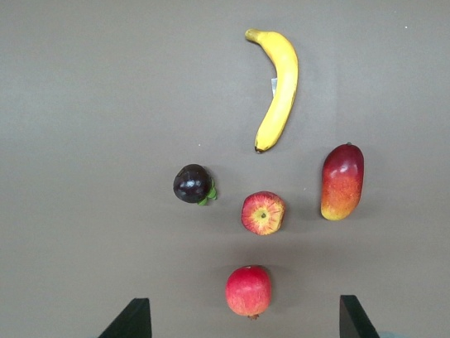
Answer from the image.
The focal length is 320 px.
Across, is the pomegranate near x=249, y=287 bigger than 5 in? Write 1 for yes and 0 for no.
0
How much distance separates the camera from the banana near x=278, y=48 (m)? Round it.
about 0.47 m
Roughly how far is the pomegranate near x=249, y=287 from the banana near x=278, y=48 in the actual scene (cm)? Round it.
about 36 cm
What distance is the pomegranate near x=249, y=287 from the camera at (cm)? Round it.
about 50 cm
